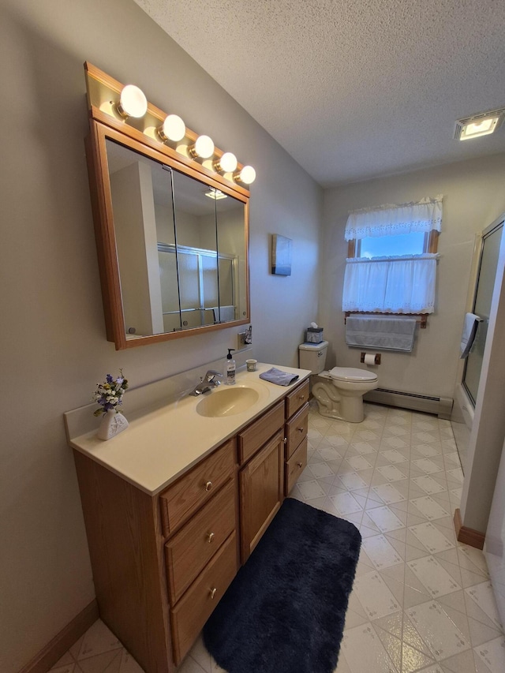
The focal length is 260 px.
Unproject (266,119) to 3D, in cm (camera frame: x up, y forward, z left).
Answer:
(146, 176, -9)

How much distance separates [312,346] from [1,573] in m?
2.39

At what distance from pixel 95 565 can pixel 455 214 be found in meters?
3.49

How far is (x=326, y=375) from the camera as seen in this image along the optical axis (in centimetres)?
273

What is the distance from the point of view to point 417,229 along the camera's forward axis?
2525 millimetres

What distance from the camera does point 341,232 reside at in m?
2.97

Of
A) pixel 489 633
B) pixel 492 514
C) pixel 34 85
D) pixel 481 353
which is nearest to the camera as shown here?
pixel 34 85

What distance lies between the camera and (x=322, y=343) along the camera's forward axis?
111 inches

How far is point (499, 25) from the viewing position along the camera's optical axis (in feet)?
3.76

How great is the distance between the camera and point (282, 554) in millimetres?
1348

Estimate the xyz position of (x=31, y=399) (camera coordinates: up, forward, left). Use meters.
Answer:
(-0.20, 0.84, 0.71)

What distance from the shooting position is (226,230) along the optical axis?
1.55 metres

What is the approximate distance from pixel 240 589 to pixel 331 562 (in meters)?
0.46

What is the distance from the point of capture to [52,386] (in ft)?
2.92

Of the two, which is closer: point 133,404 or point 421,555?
point 133,404

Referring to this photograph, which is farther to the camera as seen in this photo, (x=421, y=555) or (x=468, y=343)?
(x=468, y=343)

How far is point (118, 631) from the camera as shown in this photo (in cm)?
101

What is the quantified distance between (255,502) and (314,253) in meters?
2.46

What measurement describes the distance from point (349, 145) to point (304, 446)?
2.32 metres

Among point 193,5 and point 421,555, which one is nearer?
point 193,5

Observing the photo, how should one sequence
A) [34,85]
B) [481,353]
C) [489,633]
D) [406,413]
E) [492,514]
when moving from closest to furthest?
[34,85] < [489,633] < [492,514] < [481,353] < [406,413]

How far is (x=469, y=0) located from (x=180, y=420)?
203 cm

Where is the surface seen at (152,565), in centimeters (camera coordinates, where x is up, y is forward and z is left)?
(-68, 78, 30)
